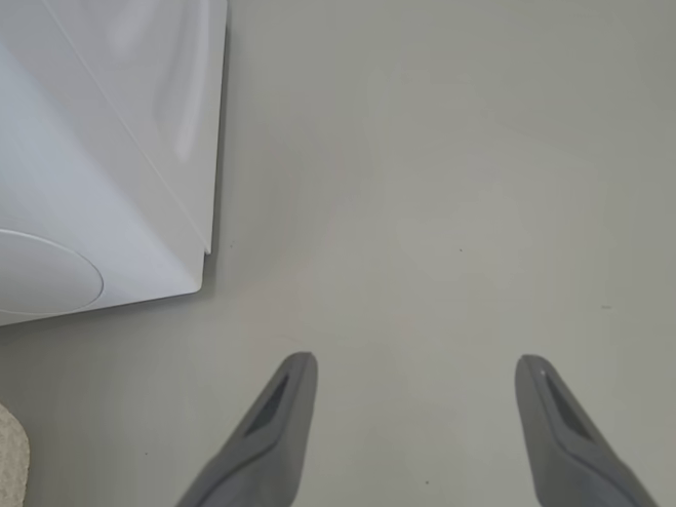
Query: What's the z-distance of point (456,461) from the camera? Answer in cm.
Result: Point (456,461) sits about 35.1 centimeters away.
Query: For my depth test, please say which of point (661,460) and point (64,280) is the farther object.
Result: I'd go with point (64,280).
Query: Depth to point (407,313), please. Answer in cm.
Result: About 43.3 centimeters from the camera.
